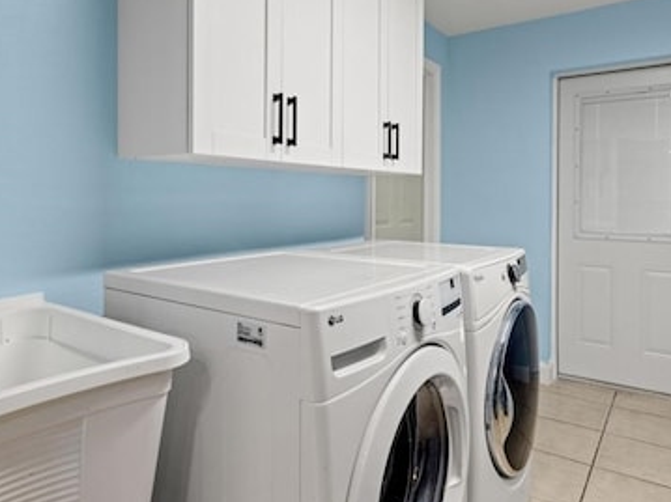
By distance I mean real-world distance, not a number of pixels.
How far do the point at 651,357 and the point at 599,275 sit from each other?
56 cm

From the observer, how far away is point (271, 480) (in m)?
1.11

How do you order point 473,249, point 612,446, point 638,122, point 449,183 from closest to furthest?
point 473,249, point 612,446, point 638,122, point 449,183

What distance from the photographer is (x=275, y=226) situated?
86.1 inches

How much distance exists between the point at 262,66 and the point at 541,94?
256 centimetres

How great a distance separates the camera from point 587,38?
3.24 metres

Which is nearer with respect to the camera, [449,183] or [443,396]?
[443,396]

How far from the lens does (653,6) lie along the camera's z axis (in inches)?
119

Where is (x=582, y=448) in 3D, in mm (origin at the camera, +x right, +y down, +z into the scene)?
(1198, 951, 2664)

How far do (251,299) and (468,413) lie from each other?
80 cm

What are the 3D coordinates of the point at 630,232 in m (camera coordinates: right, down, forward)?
(1.86, -0.13, 3.33)

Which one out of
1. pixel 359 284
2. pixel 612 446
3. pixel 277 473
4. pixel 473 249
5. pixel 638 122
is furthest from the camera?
pixel 638 122

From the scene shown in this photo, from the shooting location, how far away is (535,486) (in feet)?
7.64

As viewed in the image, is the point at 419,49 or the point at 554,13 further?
the point at 554,13

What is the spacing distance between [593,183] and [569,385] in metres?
1.33

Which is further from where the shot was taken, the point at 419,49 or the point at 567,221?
the point at 567,221

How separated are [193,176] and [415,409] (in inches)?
41.1

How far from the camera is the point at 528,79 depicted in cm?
347

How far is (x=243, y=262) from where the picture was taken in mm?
1743

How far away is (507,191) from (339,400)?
9.54ft

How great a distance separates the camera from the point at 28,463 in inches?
33.2

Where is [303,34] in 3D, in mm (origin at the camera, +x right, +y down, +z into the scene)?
(-106, -717, 1635)

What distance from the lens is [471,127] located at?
3.71m
